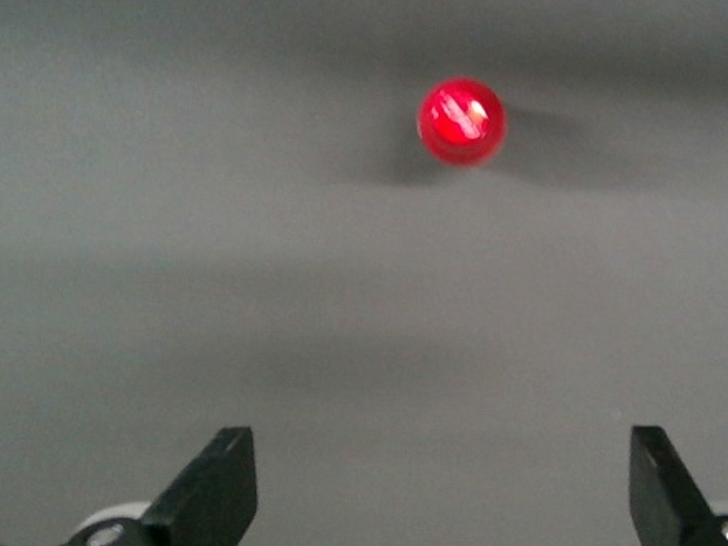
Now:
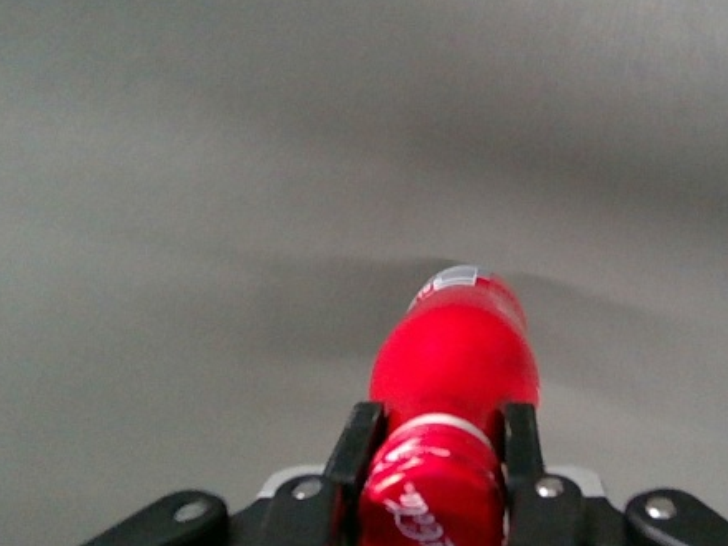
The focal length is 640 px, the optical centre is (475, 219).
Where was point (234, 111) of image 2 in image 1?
[276, 57]
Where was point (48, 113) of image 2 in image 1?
[150, 77]
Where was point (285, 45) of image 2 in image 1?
[305, 7]
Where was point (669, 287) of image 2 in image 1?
[594, 137]
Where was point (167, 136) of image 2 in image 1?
[233, 81]
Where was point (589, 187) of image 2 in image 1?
[528, 75]
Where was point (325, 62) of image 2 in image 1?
[334, 14]
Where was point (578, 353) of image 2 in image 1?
[537, 193]
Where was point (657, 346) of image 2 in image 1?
[592, 181]
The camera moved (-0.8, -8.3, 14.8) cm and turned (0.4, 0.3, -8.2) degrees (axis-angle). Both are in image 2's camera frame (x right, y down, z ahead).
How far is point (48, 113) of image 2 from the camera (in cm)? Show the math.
Match in image 1: (150, 77)
Lens distortion: small
Without the rotation = (150, 77) rotated by (-0.4, -0.3, 8.2) degrees = (170, 36)
Disparity in x = 170 - 48 = 122 px
Pixels from centre = 170 - 475 = -305 px
Depth = (focal length · move right - pixels from centre · move ahead) / disparity = (640 · (-0.8) - (-305) · 14.8) / 122 = (-512 - (-4514)) / 122 = 4002 / 122 = 32.8 cm
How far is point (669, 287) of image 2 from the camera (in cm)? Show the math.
Match in image 1: (594, 137)
Lens distortion: small
Without the rotation = (594, 137) rotated by (-0.4, -0.3, 8.2) degrees = (601, 159)
Disparity in y = 159 - 287 = -128 px
Pixels from centre = 159 - 219 = -60 px
Depth = (focal length · move down - pixels from centre · move ahead) / disparity = (640 · (-8.3) - (-60) · 14.8) / (-128) = (-5312 - (-888)) / (-128) = -4424 / (-128) = 34.6 cm
